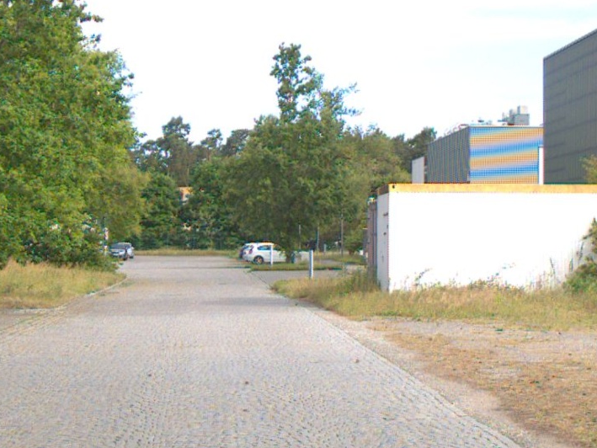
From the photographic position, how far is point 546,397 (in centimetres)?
1359

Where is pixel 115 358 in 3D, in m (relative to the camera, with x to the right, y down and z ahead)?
(-2.42, 1.69, 17.90)

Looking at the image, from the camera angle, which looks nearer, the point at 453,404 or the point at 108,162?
the point at 453,404

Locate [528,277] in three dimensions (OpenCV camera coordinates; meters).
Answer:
(5.45, 1.22, 32.61)

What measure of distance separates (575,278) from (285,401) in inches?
755

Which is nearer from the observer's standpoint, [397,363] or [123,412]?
[123,412]

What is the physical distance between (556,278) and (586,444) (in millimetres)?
22398

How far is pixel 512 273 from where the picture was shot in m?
32.6

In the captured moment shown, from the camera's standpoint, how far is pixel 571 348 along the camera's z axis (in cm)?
1960

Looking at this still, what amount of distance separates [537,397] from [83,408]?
448 cm

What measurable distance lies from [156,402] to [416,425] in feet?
9.25

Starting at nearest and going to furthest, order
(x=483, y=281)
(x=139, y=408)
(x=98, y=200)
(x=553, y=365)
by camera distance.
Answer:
(x=139, y=408)
(x=553, y=365)
(x=483, y=281)
(x=98, y=200)

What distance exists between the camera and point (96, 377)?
51.2 feet

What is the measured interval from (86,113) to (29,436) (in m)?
22.2

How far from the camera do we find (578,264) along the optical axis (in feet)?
107

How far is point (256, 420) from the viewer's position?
11691 millimetres

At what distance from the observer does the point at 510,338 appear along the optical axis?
21.6 m

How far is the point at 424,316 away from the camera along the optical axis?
27237mm

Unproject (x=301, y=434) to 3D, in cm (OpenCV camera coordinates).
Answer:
(2, 159, 1078)

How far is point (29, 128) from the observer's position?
30944 millimetres

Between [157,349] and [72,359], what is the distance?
5.46ft

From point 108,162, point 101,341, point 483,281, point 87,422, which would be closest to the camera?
point 87,422
